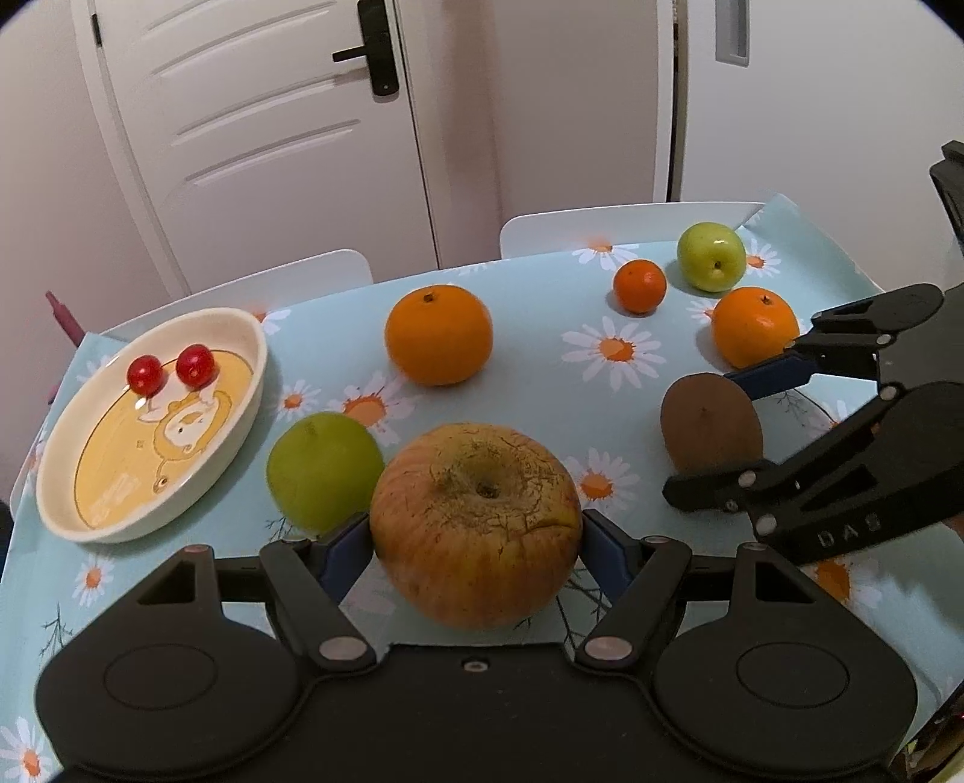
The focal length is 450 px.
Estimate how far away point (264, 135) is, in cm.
88.2
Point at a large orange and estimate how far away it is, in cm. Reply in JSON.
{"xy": [438, 335], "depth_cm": 22.9}
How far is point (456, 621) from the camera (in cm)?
12.1
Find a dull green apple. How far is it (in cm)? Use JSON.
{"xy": [324, 467], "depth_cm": 16.9}
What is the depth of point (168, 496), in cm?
17.6
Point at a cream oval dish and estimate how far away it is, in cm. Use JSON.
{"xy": [253, 386], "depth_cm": 22.2}
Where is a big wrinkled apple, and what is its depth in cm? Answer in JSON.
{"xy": [476, 524], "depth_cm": 11.9}
